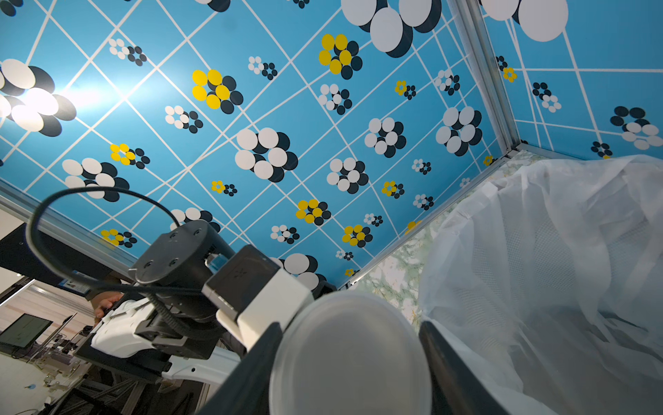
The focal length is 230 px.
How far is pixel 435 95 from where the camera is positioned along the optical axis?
1.931 ft

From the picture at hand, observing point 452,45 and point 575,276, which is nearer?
point 575,276

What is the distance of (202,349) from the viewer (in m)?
0.227

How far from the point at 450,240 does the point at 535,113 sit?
504 millimetres

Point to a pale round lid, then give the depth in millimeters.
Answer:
(349, 359), 78 millimeters

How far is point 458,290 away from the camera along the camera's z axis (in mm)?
266

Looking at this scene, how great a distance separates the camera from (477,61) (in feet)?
1.849

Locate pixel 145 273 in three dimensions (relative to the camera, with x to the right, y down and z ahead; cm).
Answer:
(-15.2, 5.0, 17.6)

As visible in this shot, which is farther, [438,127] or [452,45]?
[438,127]

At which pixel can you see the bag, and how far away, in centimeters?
[538, 251], 29.4 centimeters

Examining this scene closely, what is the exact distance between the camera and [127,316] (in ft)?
0.946

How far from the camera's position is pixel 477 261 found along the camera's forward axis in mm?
281

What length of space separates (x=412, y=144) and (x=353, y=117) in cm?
18.0

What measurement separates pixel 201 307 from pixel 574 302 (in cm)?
46.7

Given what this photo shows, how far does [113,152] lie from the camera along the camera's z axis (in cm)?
50.3

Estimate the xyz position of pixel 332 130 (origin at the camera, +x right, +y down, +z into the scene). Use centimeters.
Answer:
(-3.0, -16.7, 57.5)

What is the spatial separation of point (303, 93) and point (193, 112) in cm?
24.2

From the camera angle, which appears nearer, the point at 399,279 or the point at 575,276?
the point at 575,276

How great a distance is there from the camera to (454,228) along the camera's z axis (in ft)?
0.878
